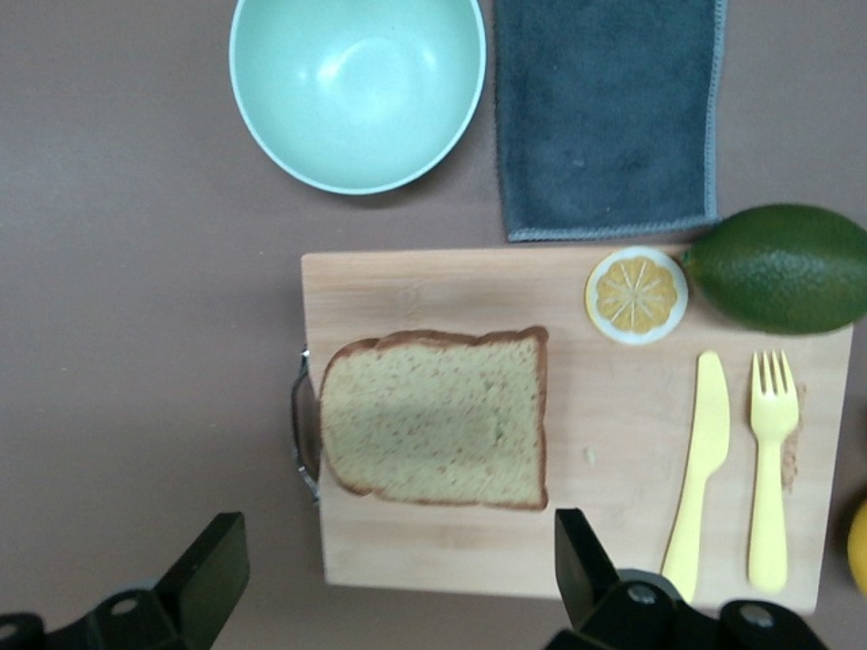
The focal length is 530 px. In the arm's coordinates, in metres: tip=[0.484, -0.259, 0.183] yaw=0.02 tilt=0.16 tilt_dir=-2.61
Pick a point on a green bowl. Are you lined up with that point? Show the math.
Green bowl: at (356, 91)
Going straight down, the gripper lands at: (451, 376)
Offset right in the picture ~ -0.057 m
Offset up in the picture ~ 0.168 m
Picture right, in the arm's axes = (cos(yaw), sin(yaw)) = (cos(0.02), sin(0.02)) = (1.000, 0.020)
Picture up, in the arm's axes = (-sin(yaw), cos(yaw)) = (-0.020, 1.000)
Move = offset right * picture right + offset up * picture up = -0.057 * (1.000, 0.020) + 0.168 * (-0.020, 1.000) = (-0.060, 0.167) m
Goal = tip + move = (0.484, -0.259) + (-0.060, 0.167) = (0.424, -0.092) m
Length of the move = sqrt((-0.060)**2 + 0.167**2) = 0.177 m
Lined up (within 0.02 m)? 0.177 >= 0.02, so no
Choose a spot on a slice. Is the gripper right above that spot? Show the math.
Slice: at (431, 413)
Going straight down, the gripper lands at: (451, 376)
Offset right in the picture ~ -0.012 m
Offset up in the picture ~ -0.025 m
Picture right, in the arm's axes = (cos(yaw), sin(yaw)) = (cos(0.02), sin(0.02)) = (1.000, 0.020)
Picture up, in the arm's axes = (-sin(yaw), cos(yaw)) = (-0.020, 1.000)
Move = offset right * picture right + offset up * picture up = -0.012 * (1.000, 0.020) + (-0.025) * (-0.020, 1.000) = (-0.011, -0.025) m
Goal = tip + move = (0.484, -0.259) + (-0.011, -0.025) = (0.473, -0.284) m
Length of the move = sqrt((-0.011)**2 + (-0.025)**2) = 0.027 m
Lined up (within 0.02 m)? 0.027 >= 0.02, so no
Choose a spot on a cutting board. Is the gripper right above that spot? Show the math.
Cutting board: at (618, 416)
Going straight down, the gripper lands at: (451, 376)
Offset right in the picture ~ 0.102 m
Offset up in the picture ~ -0.028 m
Picture right, in the arm's axes = (cos(yaw), sin(yaw)) = (cos(0.02), sin(0.02)) = (1.000, 0.020)
Picture up, in the arm's axes = (-sin(yaw), cos(yaw)) = (-0.020, 1.000)
Move = offset right * picture right + offset up * picture up = 0.102 * (1.000, 0.020) + (-0.028) * (-0.020, 1.000) = (0.103, -0.026) m
Goal = tip + move = (0.484, -0.259) + (0.103, -0.026) = (0.587, -0.285) m
Length of the move = sqrt(0.103**2 + (-0.026)**2) = 0.106 m
Lined up (within 0.02 m)? 0.106 >= 0.02, so no
